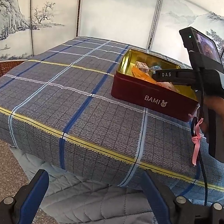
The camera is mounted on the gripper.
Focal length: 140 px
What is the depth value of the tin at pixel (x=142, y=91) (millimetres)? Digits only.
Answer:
253
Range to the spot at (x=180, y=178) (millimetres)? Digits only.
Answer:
175
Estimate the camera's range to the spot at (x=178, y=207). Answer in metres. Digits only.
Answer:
0.062
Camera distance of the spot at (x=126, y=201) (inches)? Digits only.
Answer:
8.3
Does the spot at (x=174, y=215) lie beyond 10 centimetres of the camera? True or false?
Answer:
false
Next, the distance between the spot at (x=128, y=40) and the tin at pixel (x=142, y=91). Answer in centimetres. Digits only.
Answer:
75.3
